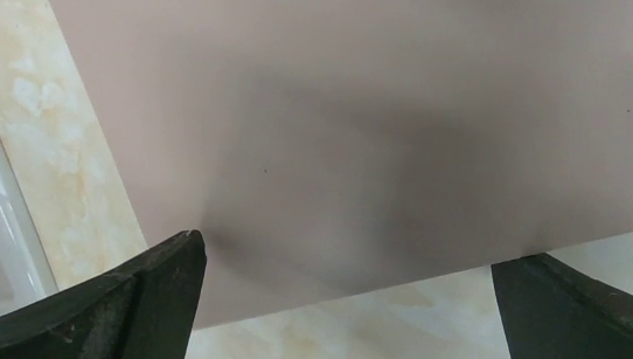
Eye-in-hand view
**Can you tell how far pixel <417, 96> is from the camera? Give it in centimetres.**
13.2 centimetres.

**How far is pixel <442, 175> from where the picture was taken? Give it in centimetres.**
13.7 centimetres.

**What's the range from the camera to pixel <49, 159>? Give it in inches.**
8.9 inches.

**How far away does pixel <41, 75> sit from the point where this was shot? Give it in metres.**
0.211 metres.

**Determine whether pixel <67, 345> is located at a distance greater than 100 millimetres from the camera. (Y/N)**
N.

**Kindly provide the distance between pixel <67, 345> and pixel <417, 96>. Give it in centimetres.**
9.6 centimetres.

